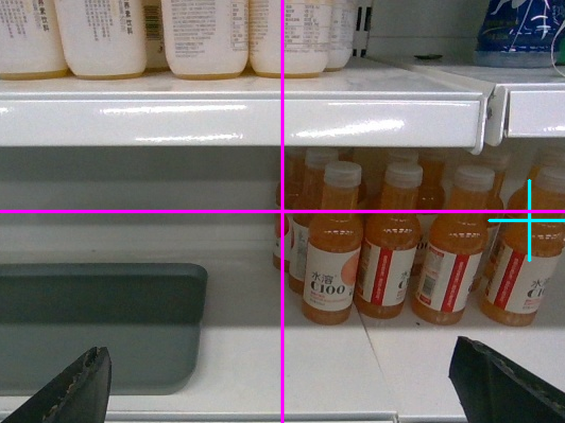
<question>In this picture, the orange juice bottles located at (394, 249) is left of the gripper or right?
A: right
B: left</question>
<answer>A: right</answer>
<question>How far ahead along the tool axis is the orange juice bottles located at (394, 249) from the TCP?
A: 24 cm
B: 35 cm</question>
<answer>B: 35 cm</answer>
